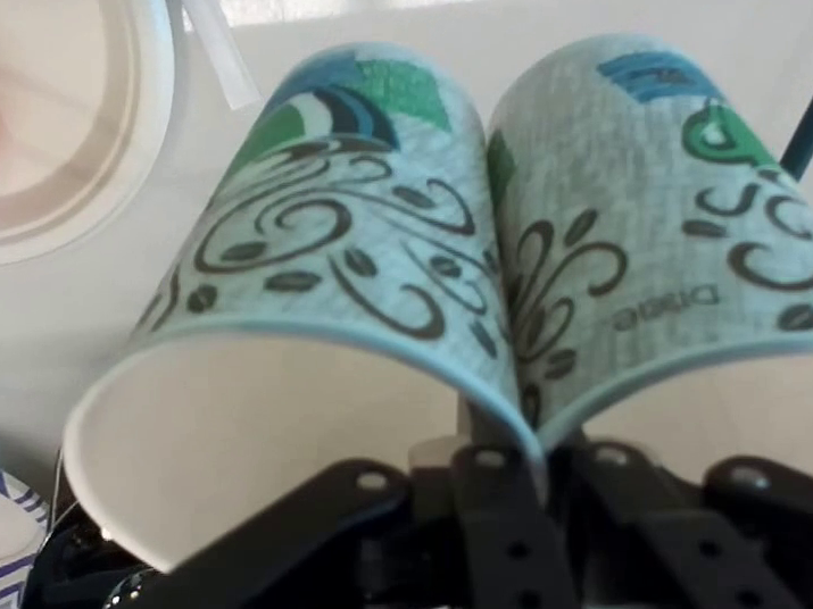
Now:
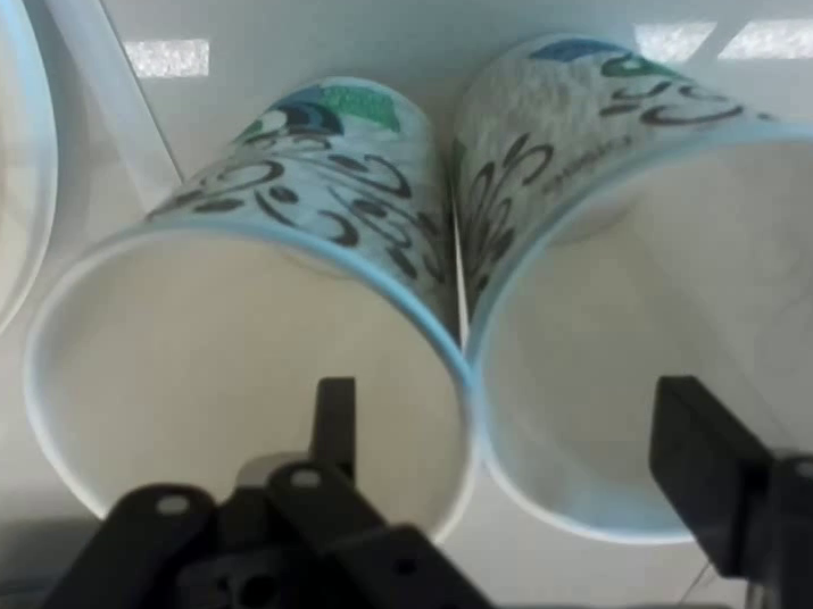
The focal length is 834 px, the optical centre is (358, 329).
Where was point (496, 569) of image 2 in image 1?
hidden
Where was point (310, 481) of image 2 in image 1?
on the gripper
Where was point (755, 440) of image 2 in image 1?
on the gripper
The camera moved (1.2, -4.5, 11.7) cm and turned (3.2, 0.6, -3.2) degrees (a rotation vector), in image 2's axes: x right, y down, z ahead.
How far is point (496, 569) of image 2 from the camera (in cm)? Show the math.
In image 1: hidden, so can't triangulate
Depth by eye ≈ 34.6 cm
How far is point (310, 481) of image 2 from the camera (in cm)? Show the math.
In image 1: it moves with the camera, so can't triangulate
Depth by eye ≈ 12.2 cm
